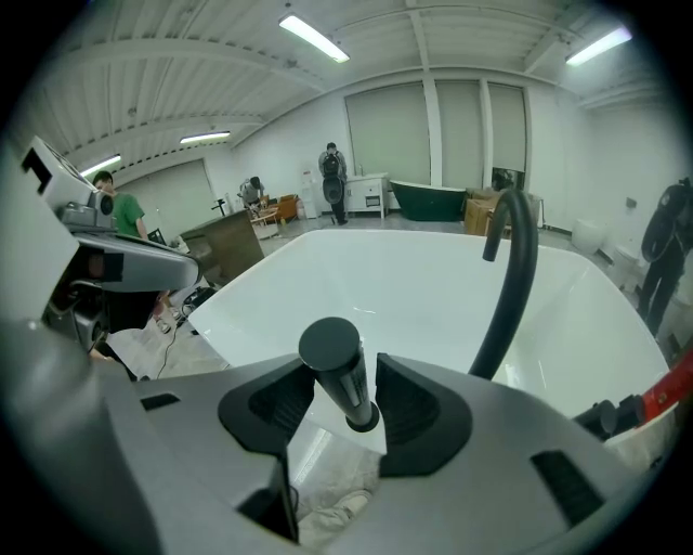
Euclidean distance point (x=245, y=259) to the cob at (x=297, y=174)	no cob visible
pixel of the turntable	not in the image
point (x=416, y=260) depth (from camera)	723 millimeters
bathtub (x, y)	(x=433, y=292)
